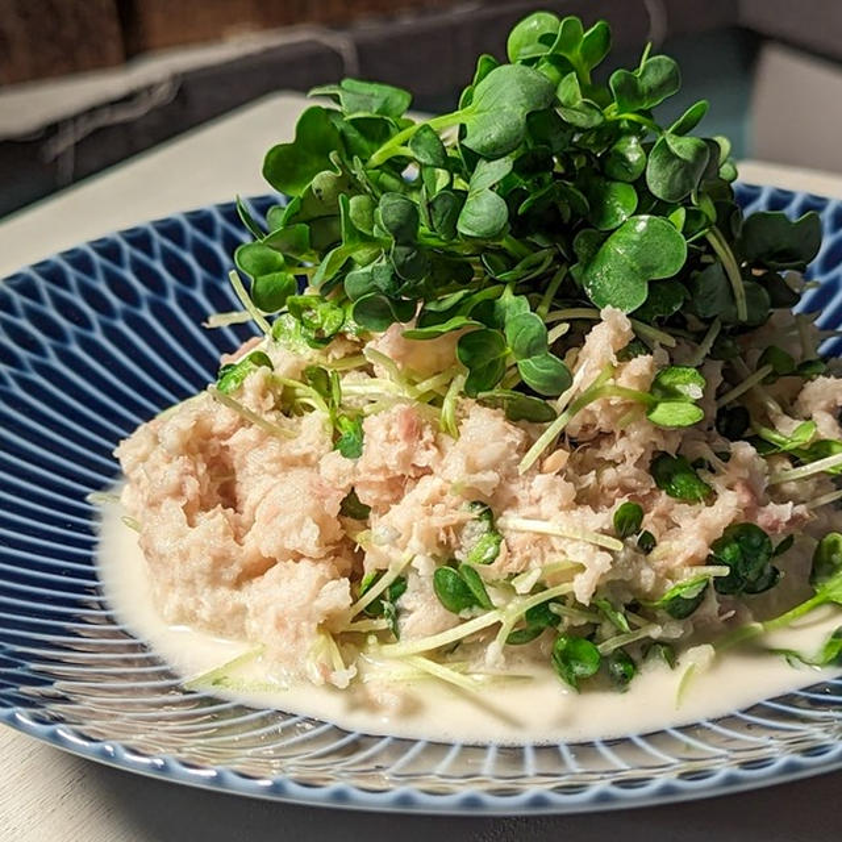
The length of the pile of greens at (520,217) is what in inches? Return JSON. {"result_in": 3.9}
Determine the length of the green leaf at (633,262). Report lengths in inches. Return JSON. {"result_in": 0.7}
